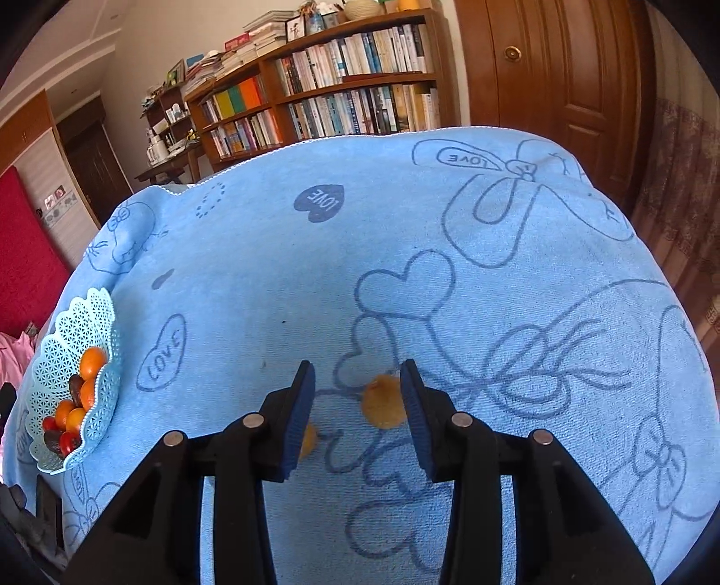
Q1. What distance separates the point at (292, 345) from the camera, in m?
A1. 0.186 m.

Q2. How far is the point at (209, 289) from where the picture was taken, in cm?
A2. 24.1 cm.

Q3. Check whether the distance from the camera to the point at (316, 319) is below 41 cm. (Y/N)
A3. Y.

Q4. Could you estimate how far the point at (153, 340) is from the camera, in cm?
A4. 21.2 cm.

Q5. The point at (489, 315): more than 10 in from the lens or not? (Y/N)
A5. N.

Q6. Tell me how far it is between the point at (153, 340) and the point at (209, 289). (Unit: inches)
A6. 3.1 in.

